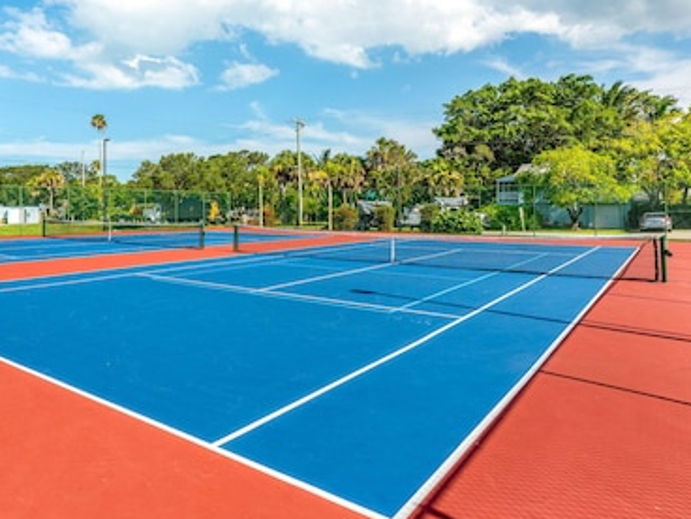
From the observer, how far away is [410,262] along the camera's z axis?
20679 millimetres

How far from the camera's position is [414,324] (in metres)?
9.99

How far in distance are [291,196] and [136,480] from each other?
162ft

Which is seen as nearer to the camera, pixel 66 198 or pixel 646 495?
pixel 646 495

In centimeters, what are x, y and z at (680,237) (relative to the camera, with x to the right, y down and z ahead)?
(1989, -153, 3593)

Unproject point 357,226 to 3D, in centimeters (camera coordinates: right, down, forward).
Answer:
(75, -290, 4575)

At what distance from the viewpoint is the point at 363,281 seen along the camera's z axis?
50.5 ft

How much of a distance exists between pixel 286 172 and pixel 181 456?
51.6 m

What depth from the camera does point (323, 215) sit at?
5424cm

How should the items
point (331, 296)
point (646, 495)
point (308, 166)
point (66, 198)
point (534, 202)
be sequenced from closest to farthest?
1. point (646, 495)
2. point (331, 296)
3. point (534, 202)
4. point (66, 198)
5. point (308, 166)

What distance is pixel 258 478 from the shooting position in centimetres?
432

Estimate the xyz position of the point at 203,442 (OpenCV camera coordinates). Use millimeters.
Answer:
(-1313, 1651, 4859)

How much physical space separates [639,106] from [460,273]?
57.7 meters

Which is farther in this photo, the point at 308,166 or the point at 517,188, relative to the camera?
the point at 308,166

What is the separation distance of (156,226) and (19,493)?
37.6 metres

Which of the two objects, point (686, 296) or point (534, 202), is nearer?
point (686, 296)

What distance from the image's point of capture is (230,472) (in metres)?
4.38

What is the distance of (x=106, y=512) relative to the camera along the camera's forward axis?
372 centimetres

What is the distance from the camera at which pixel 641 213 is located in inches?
1758

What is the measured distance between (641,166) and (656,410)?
39.7m

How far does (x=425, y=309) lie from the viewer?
37.5 feet

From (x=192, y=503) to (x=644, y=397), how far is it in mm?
5213

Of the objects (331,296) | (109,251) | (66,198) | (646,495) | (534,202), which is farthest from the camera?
(66,198)
